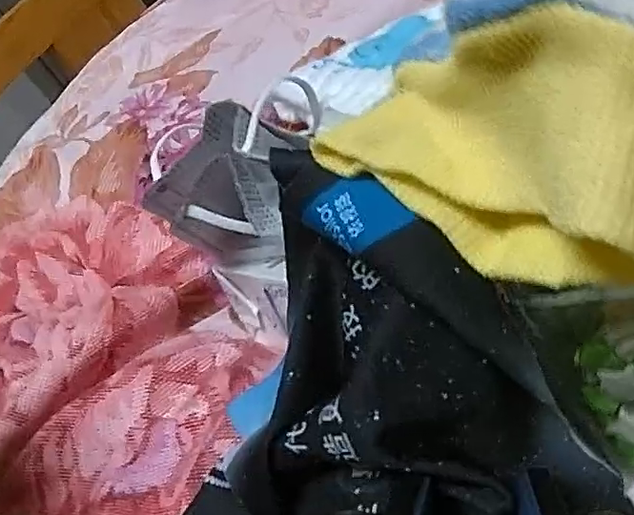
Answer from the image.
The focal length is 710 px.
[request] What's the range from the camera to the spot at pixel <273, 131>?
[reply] ~22.4 centimetres
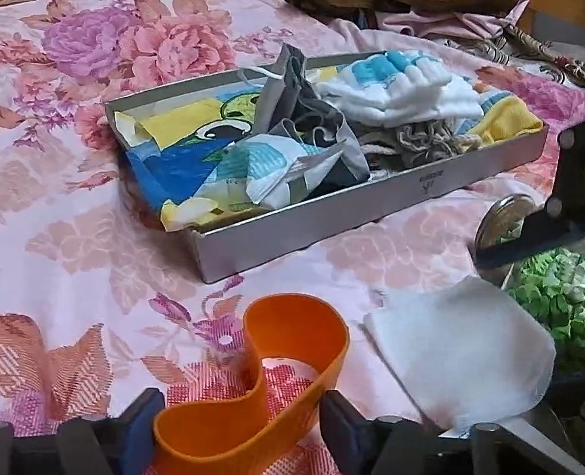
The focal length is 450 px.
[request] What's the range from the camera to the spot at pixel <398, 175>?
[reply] ~28.1 centimetres
